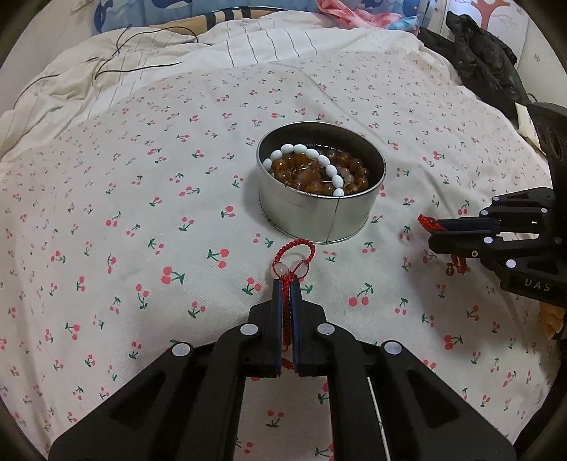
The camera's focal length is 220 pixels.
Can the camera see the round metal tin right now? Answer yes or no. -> Yes
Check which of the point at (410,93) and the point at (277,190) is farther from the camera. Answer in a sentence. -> When the point at (410,93) and the point at (277,190) are compared by camera distance, the farther is the point at (410,93).
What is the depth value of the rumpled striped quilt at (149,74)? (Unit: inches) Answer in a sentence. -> The estimated depth of the rumpled striped quilt at (149,74) from the camera is 13.2 in.
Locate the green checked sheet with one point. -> No green checked sheet in view, so I can't say.
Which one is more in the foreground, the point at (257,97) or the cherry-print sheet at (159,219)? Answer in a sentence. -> Of the point at (257,97) and the cherry-print sheet at (159,219), the camera is closer to the cherry-print sheet at (159,219).
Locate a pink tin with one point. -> I'd need a view that shows the pink tin, and this one doesn't.
